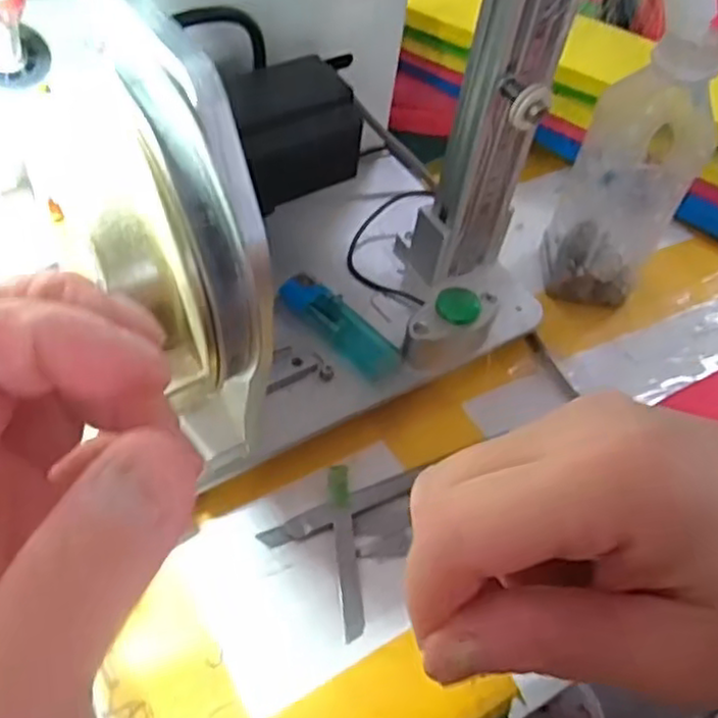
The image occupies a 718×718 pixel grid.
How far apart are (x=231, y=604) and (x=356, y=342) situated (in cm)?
14.8

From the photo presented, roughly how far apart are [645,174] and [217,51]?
0.764 feet

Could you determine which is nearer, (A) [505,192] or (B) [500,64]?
(B) [500,64]

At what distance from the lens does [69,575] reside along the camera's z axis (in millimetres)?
101

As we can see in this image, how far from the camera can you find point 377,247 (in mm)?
439

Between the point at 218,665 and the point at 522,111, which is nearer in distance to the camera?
the point at 218,665

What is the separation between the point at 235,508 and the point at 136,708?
97mm

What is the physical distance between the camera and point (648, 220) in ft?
1.354

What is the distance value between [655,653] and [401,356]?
0.797ft

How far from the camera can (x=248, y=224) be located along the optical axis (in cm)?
22.4

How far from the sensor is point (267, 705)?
29.4 cm

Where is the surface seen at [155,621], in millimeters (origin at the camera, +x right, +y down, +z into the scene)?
(-87, 113, 304)

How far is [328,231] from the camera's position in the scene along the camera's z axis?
0.440 metres

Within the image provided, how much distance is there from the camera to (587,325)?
448mm

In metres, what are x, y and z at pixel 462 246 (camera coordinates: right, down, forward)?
(0.059, -0.064, 0.419)

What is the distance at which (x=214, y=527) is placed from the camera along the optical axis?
0.337 m

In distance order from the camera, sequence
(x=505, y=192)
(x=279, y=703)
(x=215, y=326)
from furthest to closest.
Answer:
(x=505, y=192), (x=279, y=703), (x=215, y=326)

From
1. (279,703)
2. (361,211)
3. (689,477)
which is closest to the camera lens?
(689,477)

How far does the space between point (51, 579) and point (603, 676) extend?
116 millimetres

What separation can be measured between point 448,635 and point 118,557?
0.281 feet

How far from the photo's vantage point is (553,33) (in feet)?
1.094

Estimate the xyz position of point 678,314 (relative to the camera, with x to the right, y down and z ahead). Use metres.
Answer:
(0.198, -0.028, 0.463)

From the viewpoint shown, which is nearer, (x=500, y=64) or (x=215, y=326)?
(x=215, y=326)
